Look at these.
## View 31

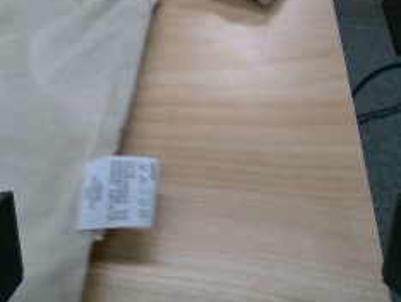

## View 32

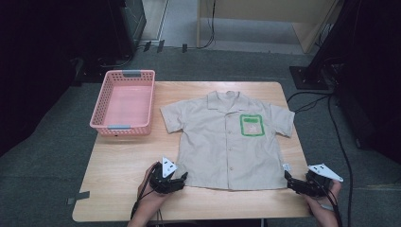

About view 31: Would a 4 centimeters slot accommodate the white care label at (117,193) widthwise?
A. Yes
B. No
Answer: A. Yes
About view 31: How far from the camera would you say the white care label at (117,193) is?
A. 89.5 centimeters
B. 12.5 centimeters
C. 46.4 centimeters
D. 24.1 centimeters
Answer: B. 12.5 centimeters
